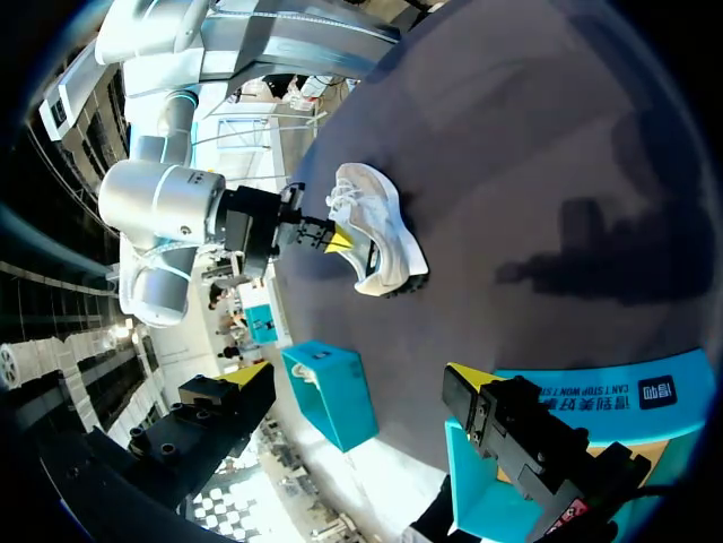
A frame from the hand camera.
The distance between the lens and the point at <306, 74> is 66 centimetres.
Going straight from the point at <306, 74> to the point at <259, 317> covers 156 centimetres.
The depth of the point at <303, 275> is 88 centimetres.
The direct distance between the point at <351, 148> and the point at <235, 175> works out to 432 centimetres.
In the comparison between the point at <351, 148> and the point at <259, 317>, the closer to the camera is the point at <351, 148>.
